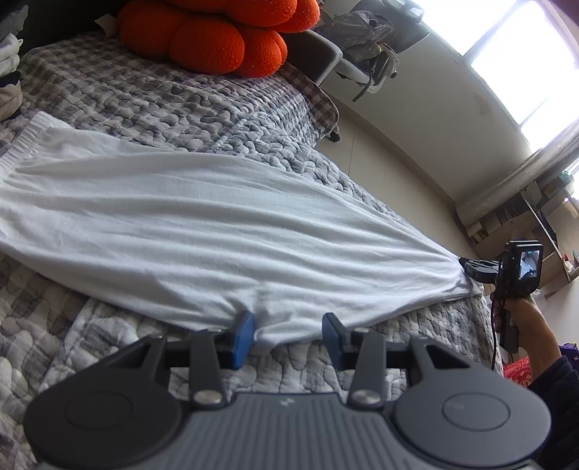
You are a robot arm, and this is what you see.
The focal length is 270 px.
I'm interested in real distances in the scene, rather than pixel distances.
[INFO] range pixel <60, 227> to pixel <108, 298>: 6 centimeters.
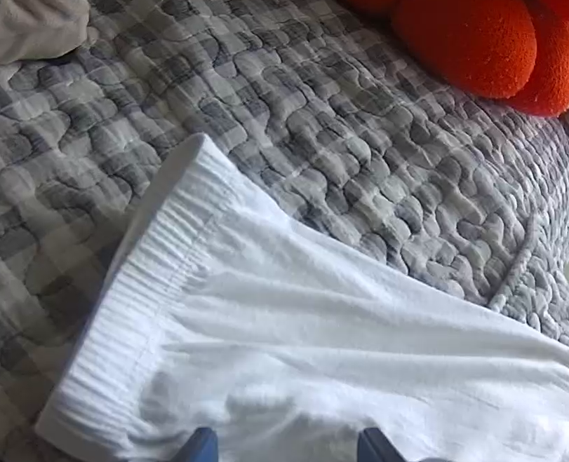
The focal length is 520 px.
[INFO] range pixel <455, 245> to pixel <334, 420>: 17 centimeters.
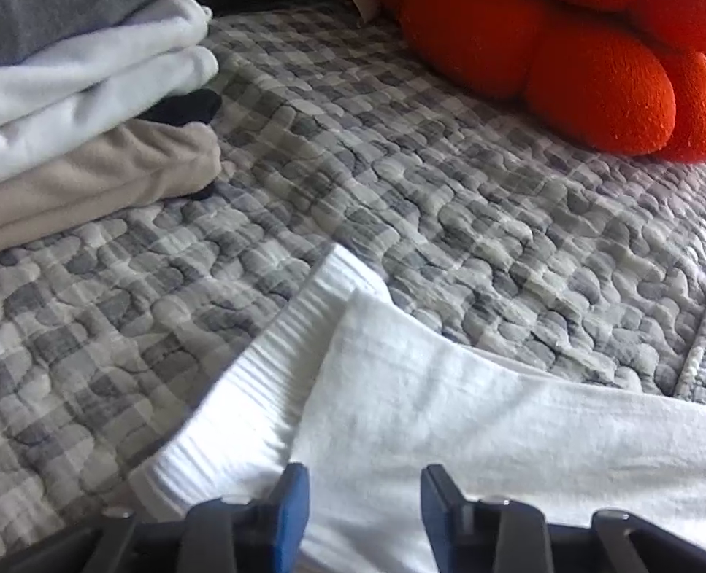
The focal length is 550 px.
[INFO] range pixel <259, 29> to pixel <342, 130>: 16 centimeters.
